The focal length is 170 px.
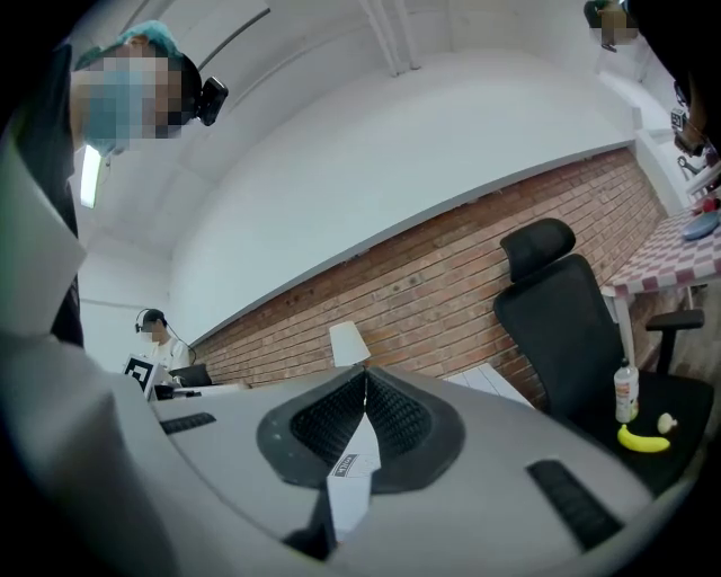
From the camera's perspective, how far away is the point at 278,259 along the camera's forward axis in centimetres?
89.8

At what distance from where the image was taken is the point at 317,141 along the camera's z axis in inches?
37.91

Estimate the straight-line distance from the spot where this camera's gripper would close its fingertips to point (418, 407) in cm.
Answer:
5.7

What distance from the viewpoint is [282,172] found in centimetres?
102.4

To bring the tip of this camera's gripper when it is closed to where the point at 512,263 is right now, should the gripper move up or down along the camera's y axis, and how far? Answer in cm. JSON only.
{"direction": "up", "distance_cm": 12.7}

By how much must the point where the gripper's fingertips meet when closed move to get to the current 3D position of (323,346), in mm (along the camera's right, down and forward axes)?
(-214, 283, 776)

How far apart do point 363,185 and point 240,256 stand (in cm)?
95.8

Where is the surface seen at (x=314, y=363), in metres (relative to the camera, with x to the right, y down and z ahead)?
(-0.279, 0.442, 0.887)

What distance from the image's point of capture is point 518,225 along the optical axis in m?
0.623

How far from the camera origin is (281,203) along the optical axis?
3.174ft

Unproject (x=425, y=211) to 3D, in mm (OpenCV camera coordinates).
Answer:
(255, -310, 665)

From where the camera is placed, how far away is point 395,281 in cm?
80.0

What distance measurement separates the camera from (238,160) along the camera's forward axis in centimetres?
134.4

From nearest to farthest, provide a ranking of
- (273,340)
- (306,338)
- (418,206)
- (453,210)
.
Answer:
(418,206) → (453,210) → (306,338) → (273,340)

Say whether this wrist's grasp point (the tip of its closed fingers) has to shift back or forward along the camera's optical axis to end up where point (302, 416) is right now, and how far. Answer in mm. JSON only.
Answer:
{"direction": "back", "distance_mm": 56}

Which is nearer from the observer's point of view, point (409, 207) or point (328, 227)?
point (409, 207)

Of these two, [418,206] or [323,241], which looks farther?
[323,241]

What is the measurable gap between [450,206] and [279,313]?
113.1cm

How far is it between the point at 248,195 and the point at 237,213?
0.174 meters

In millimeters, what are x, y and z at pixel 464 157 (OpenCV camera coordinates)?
(464, -592, 614)

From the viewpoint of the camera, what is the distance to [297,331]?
958 millimetres

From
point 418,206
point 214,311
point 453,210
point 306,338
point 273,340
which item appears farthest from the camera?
point 214,311

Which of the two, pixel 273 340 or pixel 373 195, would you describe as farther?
pixel 273 340

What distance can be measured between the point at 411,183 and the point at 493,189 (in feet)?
1.318

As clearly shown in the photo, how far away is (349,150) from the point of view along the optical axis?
0.847 metres

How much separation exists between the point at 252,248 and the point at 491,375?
141.0 centimetres

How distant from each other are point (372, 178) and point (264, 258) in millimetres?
767
